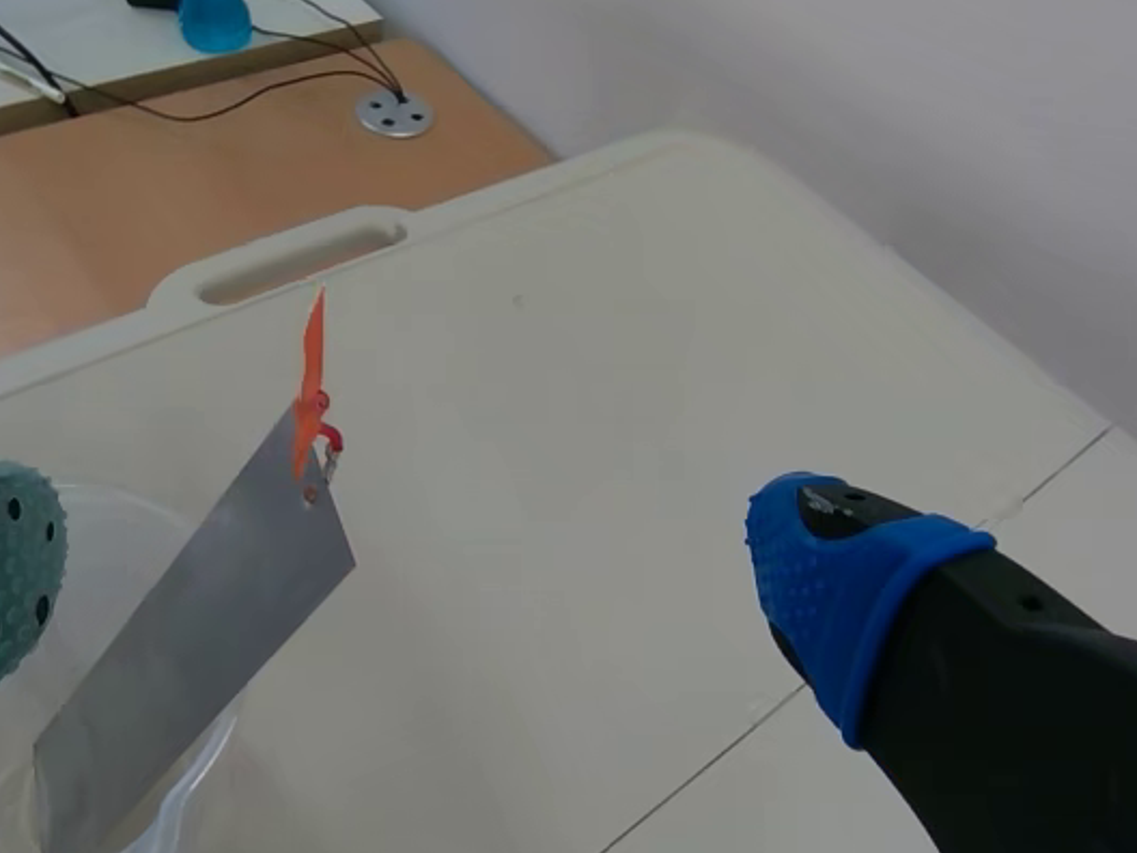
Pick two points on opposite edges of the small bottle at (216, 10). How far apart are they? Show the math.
Actual span ~ 6.5 cm
Edge pixels: (179, 10), (248, 10)
Apparent span = 248 - 179 = 69 px
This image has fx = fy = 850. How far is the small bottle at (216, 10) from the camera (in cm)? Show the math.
Depth = focal length * actual span / apparent span = 850 * 6.5 / 69 = 80.1 cm
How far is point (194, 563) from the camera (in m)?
0.191
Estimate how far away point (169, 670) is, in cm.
19.1
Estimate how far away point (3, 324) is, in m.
0.607
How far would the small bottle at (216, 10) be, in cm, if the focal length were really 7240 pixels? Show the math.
Depth = focal length * actual span / apparent span = 7240 * 6.5 / 69 = 682.0 cm
